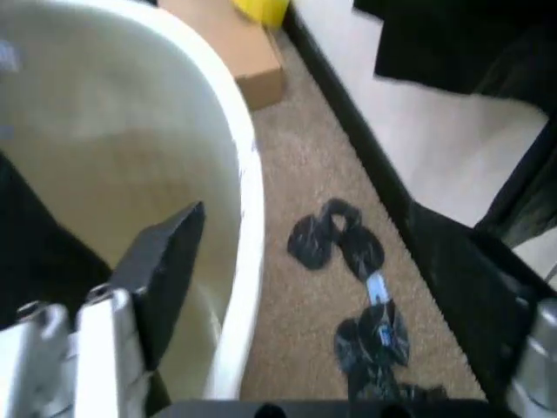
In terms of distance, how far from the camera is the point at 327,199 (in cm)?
44.1

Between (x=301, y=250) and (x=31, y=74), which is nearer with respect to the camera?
(x=31, y=74)

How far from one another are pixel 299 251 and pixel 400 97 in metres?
0.201

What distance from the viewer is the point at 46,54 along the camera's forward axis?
0.598 feet

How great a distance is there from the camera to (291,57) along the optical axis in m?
0.591

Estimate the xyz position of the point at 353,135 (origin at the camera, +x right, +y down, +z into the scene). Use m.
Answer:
(0.128, -0.094, 0.466)

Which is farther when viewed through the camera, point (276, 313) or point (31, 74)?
point (276, 313)

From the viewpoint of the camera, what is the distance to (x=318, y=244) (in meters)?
0.406

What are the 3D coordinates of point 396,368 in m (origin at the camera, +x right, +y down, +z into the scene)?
(0.144, 0.141, 0.336)

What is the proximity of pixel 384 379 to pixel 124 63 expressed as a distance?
35.0 cm

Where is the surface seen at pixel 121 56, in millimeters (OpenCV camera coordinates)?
(-100, -75, 180)

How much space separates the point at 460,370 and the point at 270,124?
15.49 inches

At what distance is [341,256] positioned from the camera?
0.398m

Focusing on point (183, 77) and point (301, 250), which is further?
point (301, 250)

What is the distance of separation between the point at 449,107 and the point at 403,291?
0.598 ft

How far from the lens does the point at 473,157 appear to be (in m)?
0.286

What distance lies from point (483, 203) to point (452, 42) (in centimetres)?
14.4

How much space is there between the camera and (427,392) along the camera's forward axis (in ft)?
1.074

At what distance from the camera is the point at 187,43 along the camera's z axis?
0.535 ft

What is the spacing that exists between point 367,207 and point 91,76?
0.366 metres

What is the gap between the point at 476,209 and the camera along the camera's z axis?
11.63 inches
